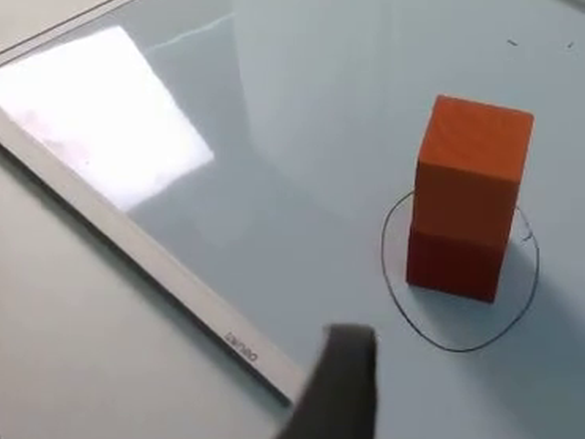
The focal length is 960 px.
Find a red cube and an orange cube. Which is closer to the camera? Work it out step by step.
Red cube: pixel (454, 259), depth: about 49.4 cm
Orange cube: pixel (473, 165), depth: about 44.8 cm
Comparison: 44.8 < 49.4
Answer: orange cube
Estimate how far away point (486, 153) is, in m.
0.453
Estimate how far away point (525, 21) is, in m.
0.708
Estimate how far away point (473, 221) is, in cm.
46.8
